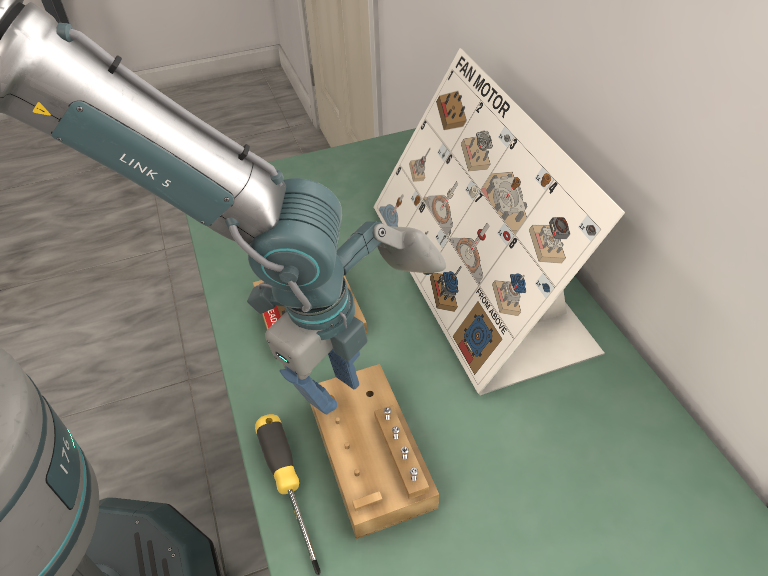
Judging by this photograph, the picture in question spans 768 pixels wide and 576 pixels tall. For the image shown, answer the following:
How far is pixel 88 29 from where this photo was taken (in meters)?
2.77

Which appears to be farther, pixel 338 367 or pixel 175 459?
pixel 175 459

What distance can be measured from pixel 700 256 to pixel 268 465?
0.57 meters

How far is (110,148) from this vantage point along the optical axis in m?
0.46

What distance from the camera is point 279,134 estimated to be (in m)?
2.73

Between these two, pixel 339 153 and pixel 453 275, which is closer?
pixel 453 275

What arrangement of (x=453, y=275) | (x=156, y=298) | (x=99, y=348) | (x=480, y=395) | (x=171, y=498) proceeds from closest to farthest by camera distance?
1. (x=480, y=395)
2. (x=453, y=275)
3. (x=171, y=498)
4. (x=99, y=348)
5. (x=156, y=298)

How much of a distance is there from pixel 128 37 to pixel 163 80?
0.783 feet

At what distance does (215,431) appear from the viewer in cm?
171.7

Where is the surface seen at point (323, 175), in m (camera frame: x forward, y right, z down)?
(1.194, -0.113, -0.211)

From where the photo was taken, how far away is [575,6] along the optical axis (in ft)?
2.76

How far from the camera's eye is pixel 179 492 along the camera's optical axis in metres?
1.60

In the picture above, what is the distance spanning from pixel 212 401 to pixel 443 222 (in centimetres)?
109.8

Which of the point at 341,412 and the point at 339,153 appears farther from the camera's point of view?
the point at 339,153

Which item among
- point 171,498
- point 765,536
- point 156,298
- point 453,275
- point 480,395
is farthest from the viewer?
point 156,298

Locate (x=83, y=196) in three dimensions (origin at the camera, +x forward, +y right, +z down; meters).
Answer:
(2.466, -1.164, -0.354)

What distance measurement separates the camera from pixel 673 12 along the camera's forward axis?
68.5 centimetres

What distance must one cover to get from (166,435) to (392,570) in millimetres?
1188

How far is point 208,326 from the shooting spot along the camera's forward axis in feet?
6.50

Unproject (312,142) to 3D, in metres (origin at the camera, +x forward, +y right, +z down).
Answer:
(2.677, -0.301, -0.612)

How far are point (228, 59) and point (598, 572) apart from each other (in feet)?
9.61

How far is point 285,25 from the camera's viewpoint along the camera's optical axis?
2842mm

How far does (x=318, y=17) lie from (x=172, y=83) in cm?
112.0
